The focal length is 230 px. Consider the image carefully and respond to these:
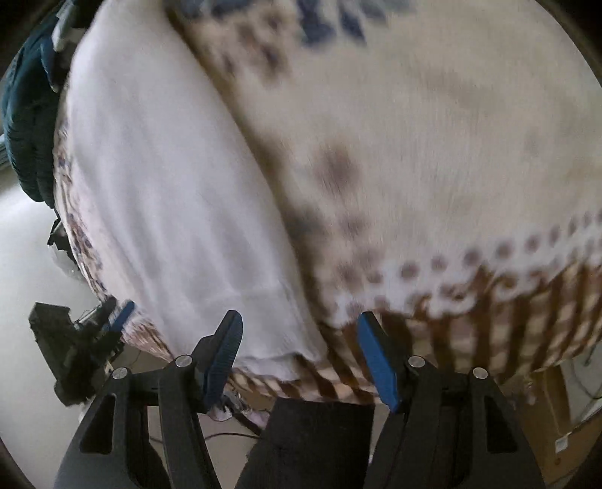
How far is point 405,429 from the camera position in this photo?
47 millimetres

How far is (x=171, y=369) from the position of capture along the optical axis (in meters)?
0.069

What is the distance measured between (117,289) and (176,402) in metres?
0.422

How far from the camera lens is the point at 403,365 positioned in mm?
76

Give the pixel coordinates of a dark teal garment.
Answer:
(26,124)

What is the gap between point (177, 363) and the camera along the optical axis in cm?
7.4

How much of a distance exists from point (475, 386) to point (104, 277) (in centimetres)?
55.9

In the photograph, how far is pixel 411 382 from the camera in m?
0.070

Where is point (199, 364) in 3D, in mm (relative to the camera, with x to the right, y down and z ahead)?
(-38, 42, 77)

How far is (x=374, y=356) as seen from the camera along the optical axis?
9.3 centimetres

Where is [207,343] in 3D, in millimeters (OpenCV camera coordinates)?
(-40, 38, 91)

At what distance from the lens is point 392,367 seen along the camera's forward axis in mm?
76

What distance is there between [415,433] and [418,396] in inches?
0.60

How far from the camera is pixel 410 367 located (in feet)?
0.241
